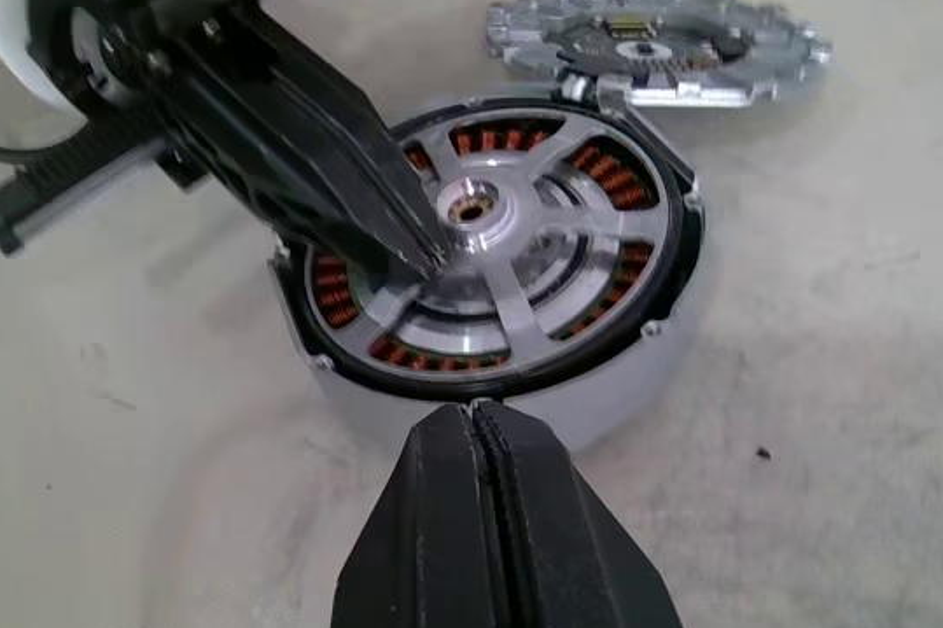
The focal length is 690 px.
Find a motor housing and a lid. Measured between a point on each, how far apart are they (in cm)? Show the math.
Motor housing: at (635, 387), depth ≈ 14.7 cm
Lid: at (662, 41), depth ≈ 21.0 cm
Difference in the image plane ≈ 11.0 cm
Depth difference = 21.0 - 14.7 = 6.3 cm
Straight-line distance = sqrt(difference in the image plane^2 + depth difference^2) = sqrt(11.0^2 + 6.3^2) = 12.7 cm
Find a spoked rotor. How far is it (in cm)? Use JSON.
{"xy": [532, 251], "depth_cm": 15.3}
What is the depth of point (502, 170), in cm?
16.6
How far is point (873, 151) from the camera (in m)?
0.180
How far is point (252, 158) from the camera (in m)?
0.142
